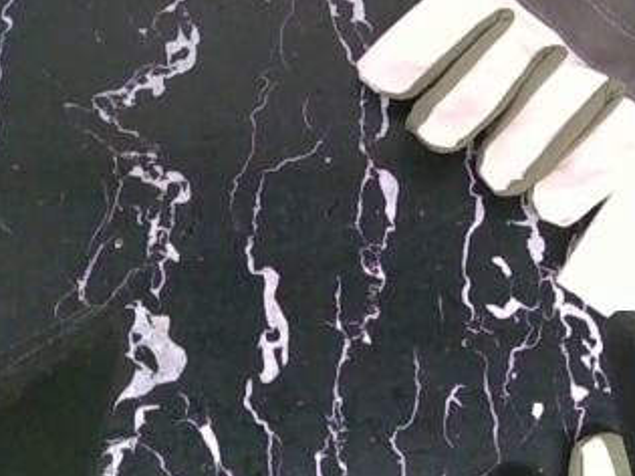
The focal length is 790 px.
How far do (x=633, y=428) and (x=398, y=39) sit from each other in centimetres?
28.7

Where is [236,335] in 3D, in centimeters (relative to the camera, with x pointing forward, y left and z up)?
(36.1, 3.6, -4.4)

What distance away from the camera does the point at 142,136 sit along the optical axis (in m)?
0.386

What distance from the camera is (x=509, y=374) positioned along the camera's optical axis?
35.7 centimetres

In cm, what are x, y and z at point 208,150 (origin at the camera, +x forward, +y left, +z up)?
(38.4, 5.2, 4.2)

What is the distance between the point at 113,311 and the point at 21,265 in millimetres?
48

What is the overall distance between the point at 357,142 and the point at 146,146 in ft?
0.334

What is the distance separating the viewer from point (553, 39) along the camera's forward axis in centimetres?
39.2

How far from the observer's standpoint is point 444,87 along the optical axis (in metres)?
0.378

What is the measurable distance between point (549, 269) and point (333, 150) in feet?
0.388

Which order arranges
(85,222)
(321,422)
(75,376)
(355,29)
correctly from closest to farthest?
(75,376), (321,422), (85,222), (355,29)

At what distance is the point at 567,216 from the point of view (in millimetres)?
365

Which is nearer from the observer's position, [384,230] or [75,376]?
[75,376]

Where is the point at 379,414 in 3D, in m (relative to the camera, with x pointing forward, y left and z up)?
(0.352, -0.028, -0.078)

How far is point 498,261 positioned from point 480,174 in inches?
1.65

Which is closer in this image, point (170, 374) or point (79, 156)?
point (170, 374)

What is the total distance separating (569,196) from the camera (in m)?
0.366

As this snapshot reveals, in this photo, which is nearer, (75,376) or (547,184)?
(75,376)

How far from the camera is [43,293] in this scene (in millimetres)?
364

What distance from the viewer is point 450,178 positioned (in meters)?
0.383

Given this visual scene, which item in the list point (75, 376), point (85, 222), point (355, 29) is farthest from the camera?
point (355, 29)

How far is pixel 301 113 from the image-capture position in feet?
1.282

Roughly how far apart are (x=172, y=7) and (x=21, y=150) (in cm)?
10.4
